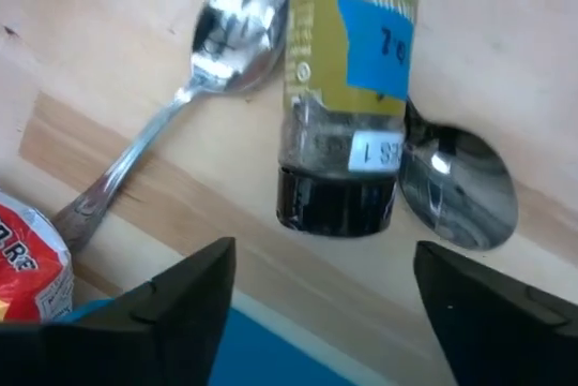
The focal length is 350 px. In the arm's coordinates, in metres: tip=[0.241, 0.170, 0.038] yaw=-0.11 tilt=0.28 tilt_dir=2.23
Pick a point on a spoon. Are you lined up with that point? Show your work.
Spoon: pixel (455, 178)
Spot straight below the gripper: (330, 246)
Error right in the picture: about 0.049 m
Error up in the picture: about 0.020 m
Picture right, in the arm's axes = (cos(yaw), sin(yaw)) = (cos(-0.11), sin(-0.11)) = (0.994, -0.110)
Picture up, in the arm's axes = (-sin(yaw), cos(yaw)) = (0.110, 0.994)
Move = error right * picture right + error up * picture up = 0.049 * (0.994, -0.110) + 0.020 * (0.110, 0.994) = (0.051, 0.014) m
Target = tip + move = (0.241, 0.170) + (0.051, 0.014) = (0.292, 0.184) m
Distance to move = sqrt(0.051^2 + 0.014^2) = 0.053 m
Lined up (within 0.02 m)? 0.053 >= 0.02, so no
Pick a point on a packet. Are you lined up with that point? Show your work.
Packet: pixel (12, 269)
Spot straight below the gripper: (330, 246)
Error right in the picture: about -0.134 m
Error up in the picture: about -0.019 m
Picture right, in the arm's axes = (cos(yaw), sin(yaw)) = (cos(-0.11), sin(-0.11)) = (0.994, -0.110)
Picture up, in the arm's axes = (-sin(yaw), cos(yaw)) = (0.110, 0.994)
Move = error right * picture right + error up * picture up = -0.134 * (0.994, -0.110) + (-0.019) * (0.110, 0.994) = (-0.135, -0.004) m
Target = tip + move = (0.241, 0.170) + (-0.135, -0.004) = (0.106, 0.166) m
Distance to move = sqrt((-0.135)^2 + (-0.004)^2) = 0.135 m
Lined up (within 0.02 m)? 0.135 >= 0.02, so no
